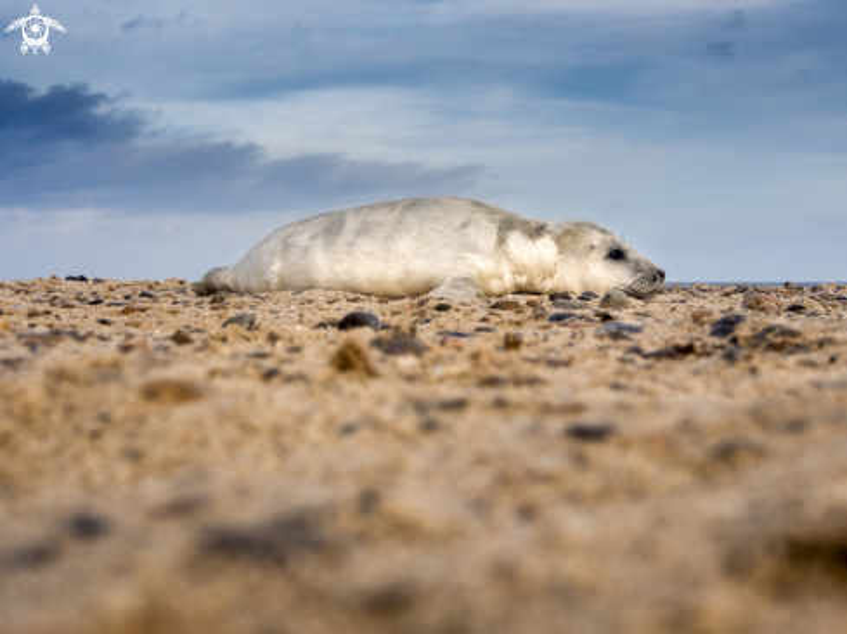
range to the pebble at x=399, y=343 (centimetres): 130.1
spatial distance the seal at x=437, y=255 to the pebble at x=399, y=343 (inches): 40.3
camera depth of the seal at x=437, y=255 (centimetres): 231.1
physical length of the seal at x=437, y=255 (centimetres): 94.3
